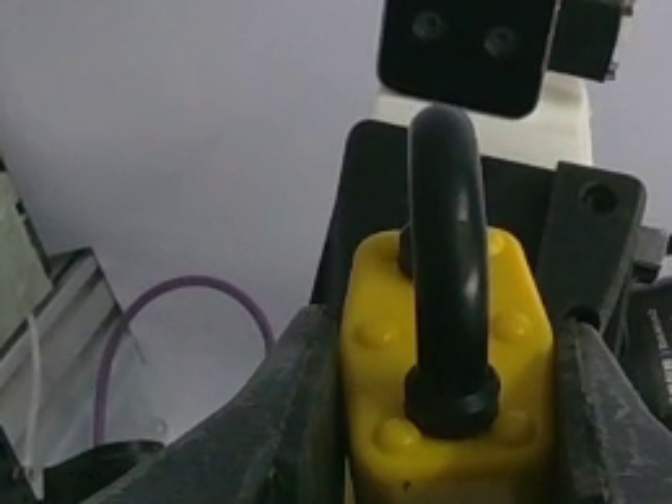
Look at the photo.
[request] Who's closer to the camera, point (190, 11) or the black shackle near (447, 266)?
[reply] The black shackle near (447, 266)
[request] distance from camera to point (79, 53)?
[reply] 0.733 m
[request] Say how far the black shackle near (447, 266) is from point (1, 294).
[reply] 0.587 m
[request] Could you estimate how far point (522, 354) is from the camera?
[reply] 0.131 m
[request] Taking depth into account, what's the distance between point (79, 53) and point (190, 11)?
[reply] 0.077 m
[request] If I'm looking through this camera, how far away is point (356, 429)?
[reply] 0.122 m
